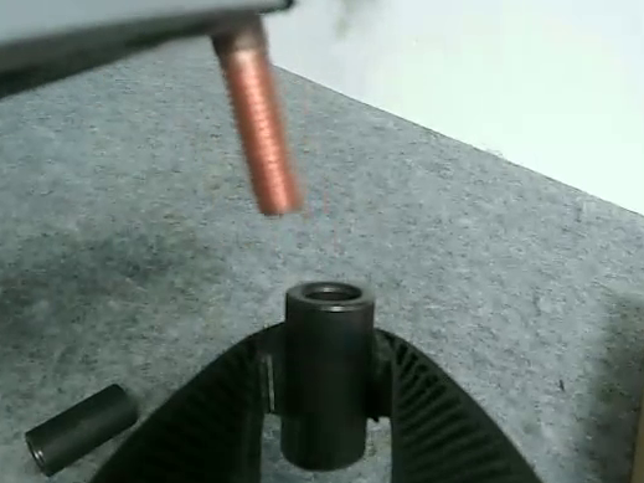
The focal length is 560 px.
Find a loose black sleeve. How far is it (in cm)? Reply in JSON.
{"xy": [80, 428], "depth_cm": 20.2}
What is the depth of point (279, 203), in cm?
10.4
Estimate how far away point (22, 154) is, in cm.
36.4
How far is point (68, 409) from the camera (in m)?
0.222
